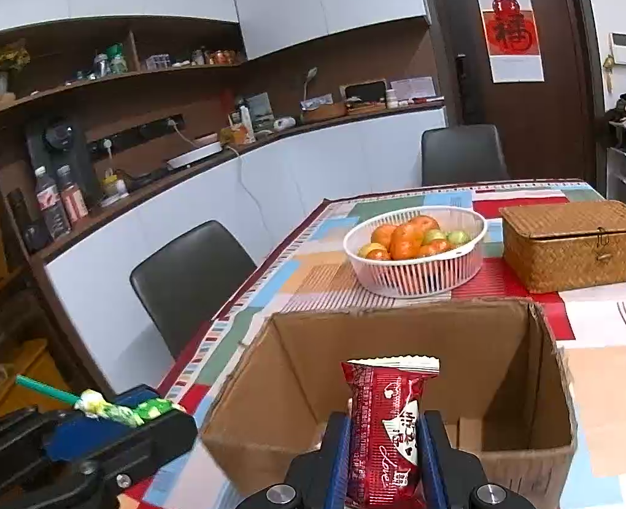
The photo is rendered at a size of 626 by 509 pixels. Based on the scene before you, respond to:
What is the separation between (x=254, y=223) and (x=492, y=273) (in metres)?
1.31

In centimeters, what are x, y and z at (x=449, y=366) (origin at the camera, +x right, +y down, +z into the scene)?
(11.7, 9.6, 30.2)

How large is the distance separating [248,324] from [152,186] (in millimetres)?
924

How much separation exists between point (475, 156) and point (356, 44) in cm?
106.1

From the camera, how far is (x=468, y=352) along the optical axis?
0.951 ft

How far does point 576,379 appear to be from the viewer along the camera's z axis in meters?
0.33

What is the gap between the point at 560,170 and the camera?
206.6cm

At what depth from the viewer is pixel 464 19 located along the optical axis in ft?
6.24

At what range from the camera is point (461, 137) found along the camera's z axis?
1615 mm

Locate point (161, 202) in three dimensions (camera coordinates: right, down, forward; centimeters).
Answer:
(-54.3, -20.0, 127.4)

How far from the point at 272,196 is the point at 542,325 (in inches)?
69.83

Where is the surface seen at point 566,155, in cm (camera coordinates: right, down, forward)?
(158.5, -72.6, 200.4)

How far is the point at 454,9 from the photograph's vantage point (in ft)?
6.22

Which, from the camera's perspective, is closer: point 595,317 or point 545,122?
point 595,317

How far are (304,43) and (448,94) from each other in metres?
0.87

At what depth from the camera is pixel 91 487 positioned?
0.08m

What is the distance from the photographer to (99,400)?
131 millimetres

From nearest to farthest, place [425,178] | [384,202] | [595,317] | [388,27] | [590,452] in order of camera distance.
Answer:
[590,452], [595,317], [384,202], [425,178], [388,27]

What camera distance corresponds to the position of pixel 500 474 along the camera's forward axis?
5.81 inches

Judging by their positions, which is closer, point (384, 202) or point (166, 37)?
point (384, 202)

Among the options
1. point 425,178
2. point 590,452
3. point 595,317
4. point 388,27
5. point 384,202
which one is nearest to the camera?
point 590,452

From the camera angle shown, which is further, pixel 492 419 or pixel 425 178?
pixel 425 178

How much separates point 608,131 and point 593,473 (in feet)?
7.45
